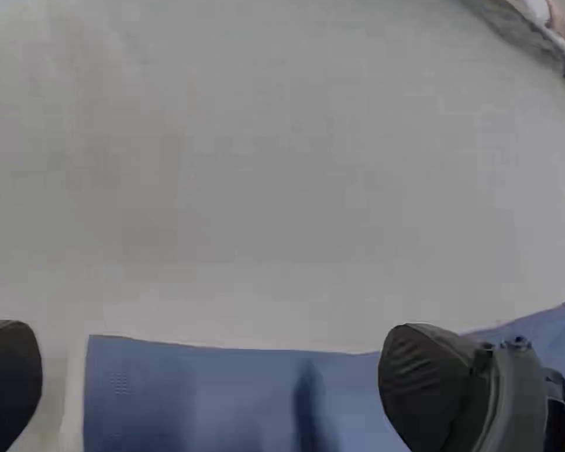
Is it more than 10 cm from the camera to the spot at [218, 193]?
Yes

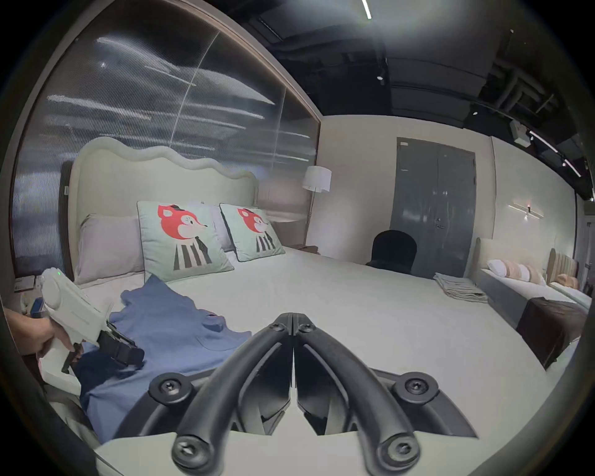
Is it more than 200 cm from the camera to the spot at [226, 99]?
No

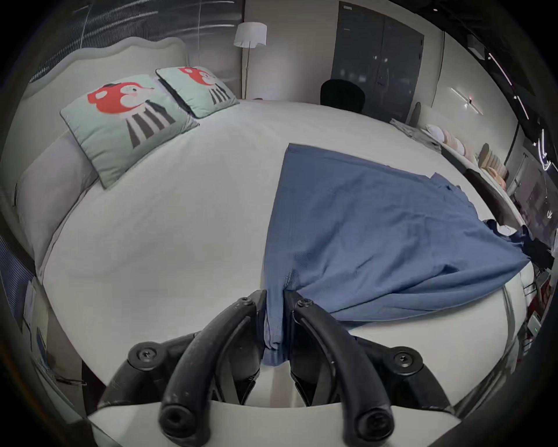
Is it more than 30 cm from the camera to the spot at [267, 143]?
Yes

